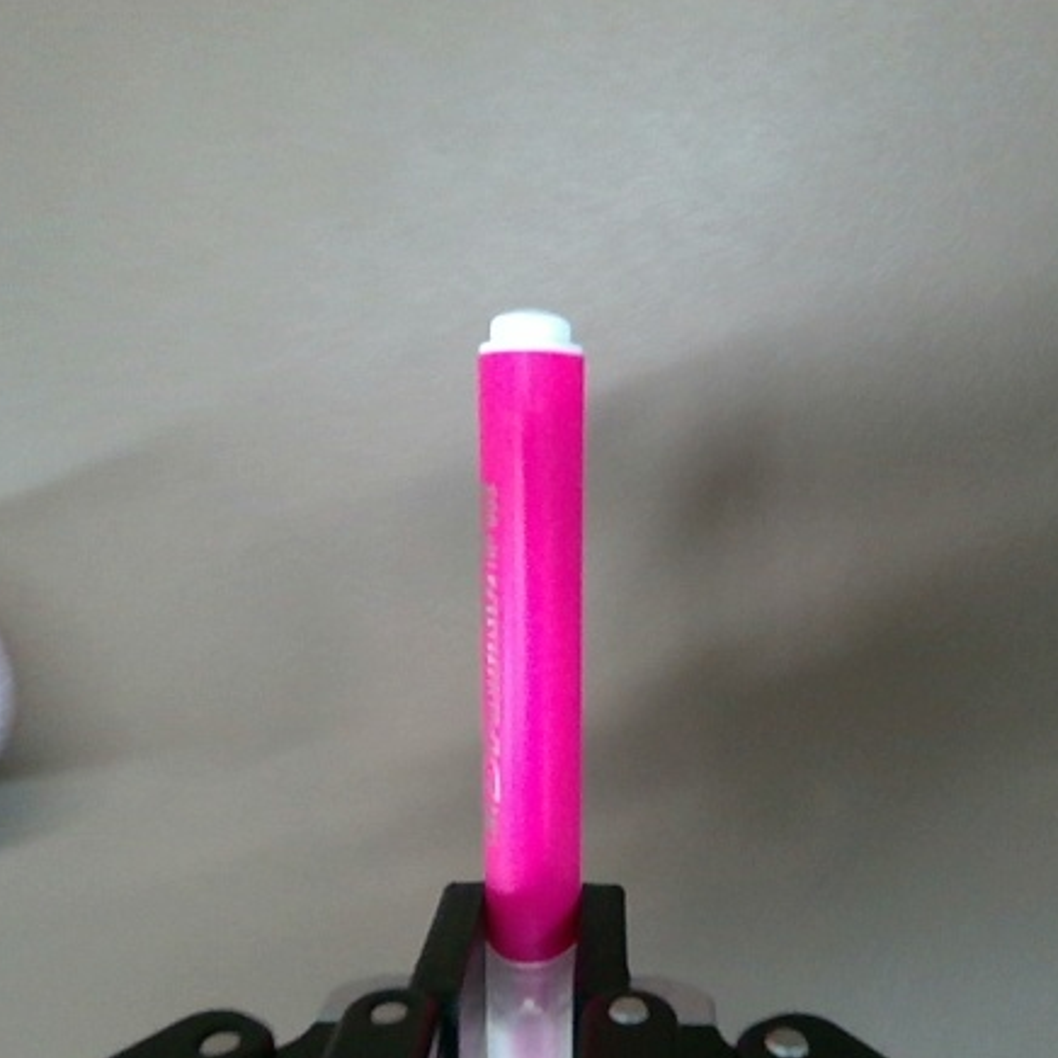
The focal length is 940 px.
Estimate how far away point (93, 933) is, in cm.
29.6
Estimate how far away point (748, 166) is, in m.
0.206
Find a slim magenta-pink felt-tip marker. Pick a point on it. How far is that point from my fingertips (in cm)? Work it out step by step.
Where the fingertips would meet: at (530, 941), depth ~ 16.4 cm
Slim magenta-pink felt-tip marker: at (530, 362), depth ~ 12.4 cm
Forward = object depth - fingertip depth = 12.4 - 16.4 = -4.0 cm
Right of the fingertips ~ 0.2 cm
Down from the fingertips ~ -9.2 cm
Straight-line distance = sqrt(forward**2 + right**2 + down**2) = sqrt((-4.0)**2 + 0.2**2 + (-9.2)**2) = 10.0 cm
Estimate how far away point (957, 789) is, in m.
0.246
